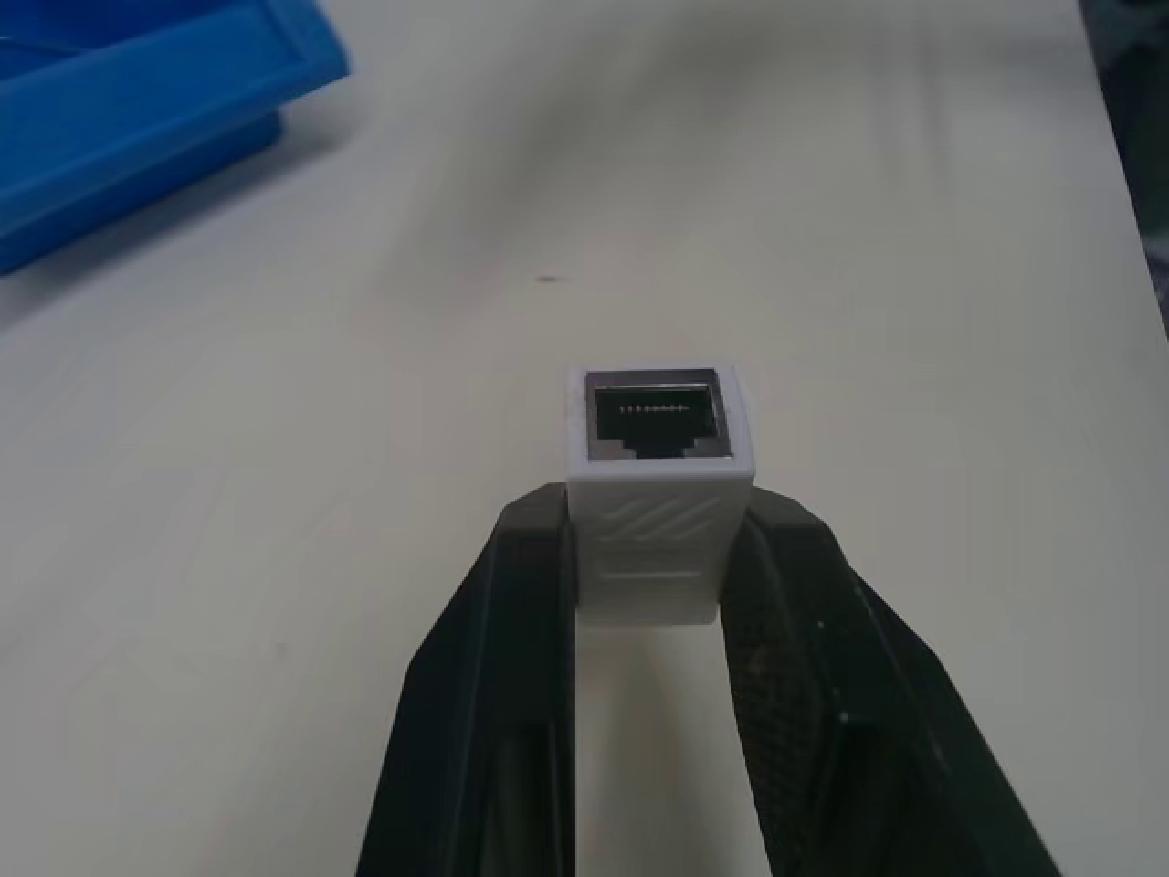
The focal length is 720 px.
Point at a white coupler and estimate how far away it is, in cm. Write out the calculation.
Location: (656, 481)
Endpoints: (569, 498), (749, 494)
Span in the image = √((749 - 569)² + (498 - 494)²) = 180 px
Real span ≈ 2.0 cm
Depth = focal length × real span / span in the image = 720 × 2.0 / 180 = 8.0 cm
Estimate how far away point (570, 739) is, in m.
0.063
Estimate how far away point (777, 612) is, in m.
0.070
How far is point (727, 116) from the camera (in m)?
0.253
